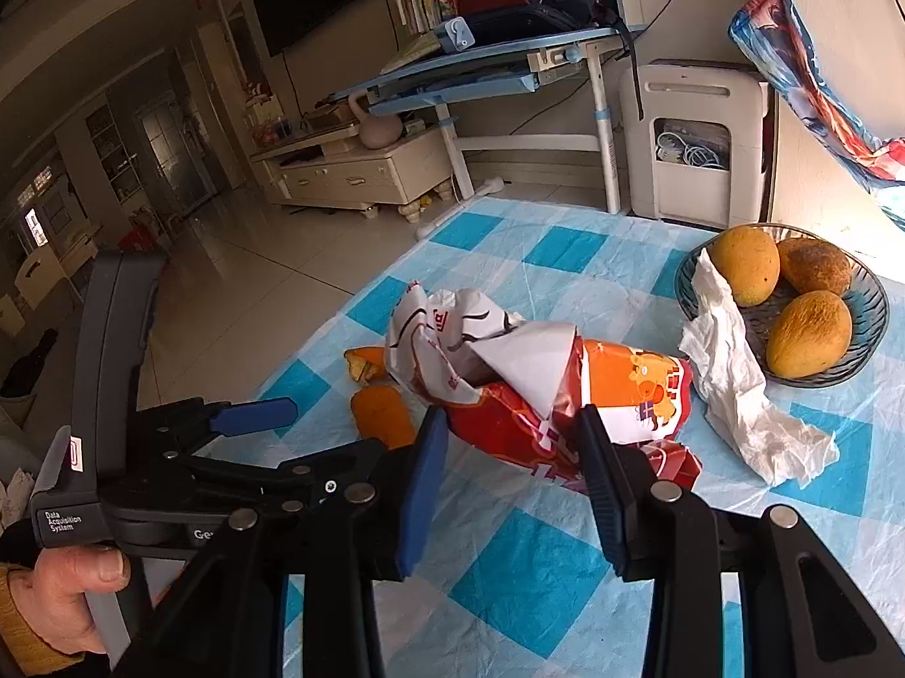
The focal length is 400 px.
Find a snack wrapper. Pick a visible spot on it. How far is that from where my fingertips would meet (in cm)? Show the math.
Where the fingertips would meet: pixel (516, 429), depth ≈ 12.9 cm
Snack wrapper: pixel (510, 380), depth ≈ 11.7 cm
Forward = object depth − fingertip depth = 11.7 − 12.9 = -1.2 cm
Right of the fingertips ≈ -0.2 cm
Down from the fingertips ≈ -1.8 cm
Total distance = √(forward² + right² + down²) = √((-1.2)² + (-0.2)² + (-1.8)²) = 2.2 cm
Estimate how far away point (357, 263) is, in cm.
135.1
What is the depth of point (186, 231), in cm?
304.7
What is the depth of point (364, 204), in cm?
156.3
